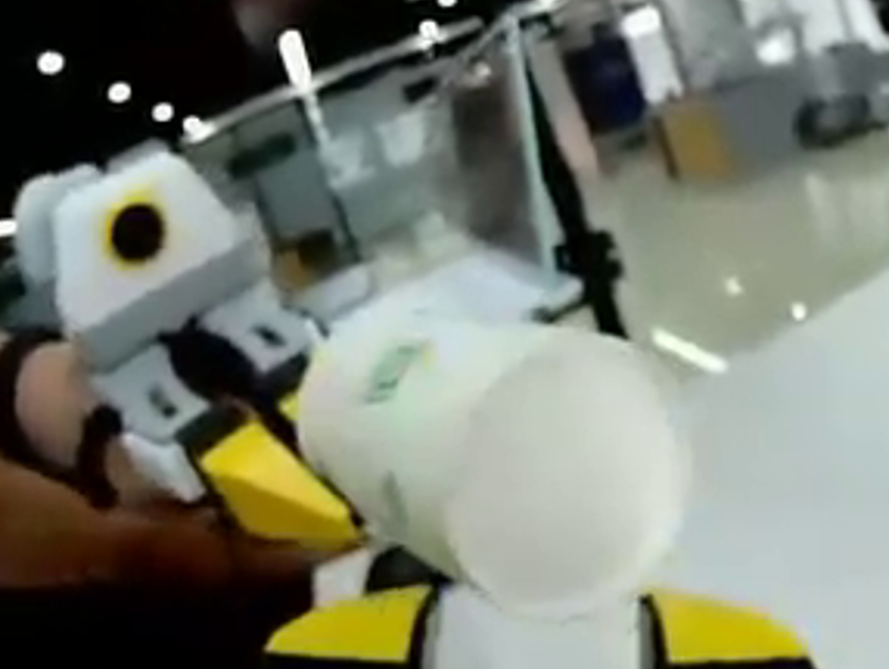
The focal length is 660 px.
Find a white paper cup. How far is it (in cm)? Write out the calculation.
Position in the image: (514, 452)
Edges: (481, 588), (503, 327)
Size in pixels = √((503 − 481)² + (588 − 327)²) = 262 px
Physical size ≈ 4.6 cm
Depth = focal length × physical size ÷ size in pixels = 660 × 4.6 ÷ 262 = 11.6 cm
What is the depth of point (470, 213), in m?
0.820
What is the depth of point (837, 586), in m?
0.341
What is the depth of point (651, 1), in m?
5.088
